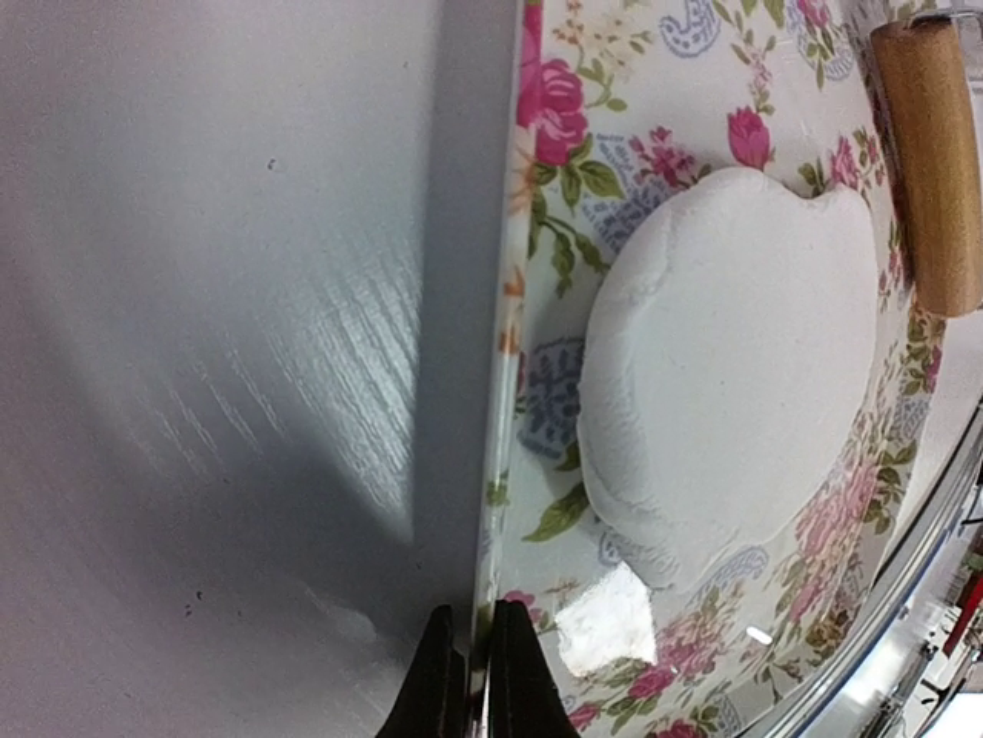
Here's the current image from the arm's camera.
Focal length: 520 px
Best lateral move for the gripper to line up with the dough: right.
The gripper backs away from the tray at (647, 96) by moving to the left.
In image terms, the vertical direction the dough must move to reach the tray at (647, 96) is up.
